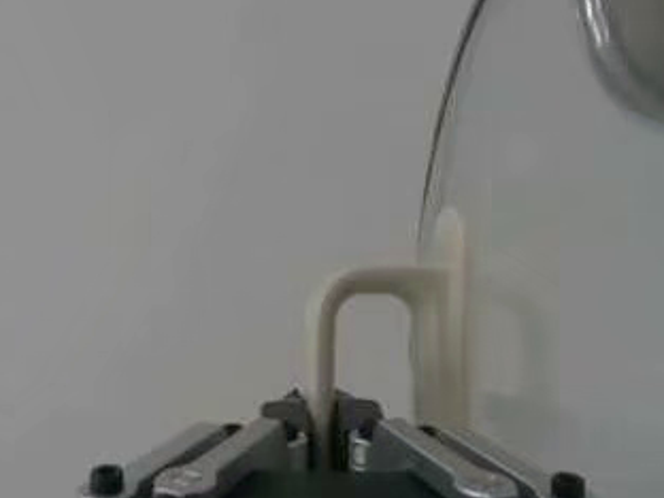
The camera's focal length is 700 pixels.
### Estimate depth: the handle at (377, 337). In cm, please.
53.0 cm

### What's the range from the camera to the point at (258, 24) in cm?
52.0 cm

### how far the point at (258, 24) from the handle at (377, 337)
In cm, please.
25.1 cm

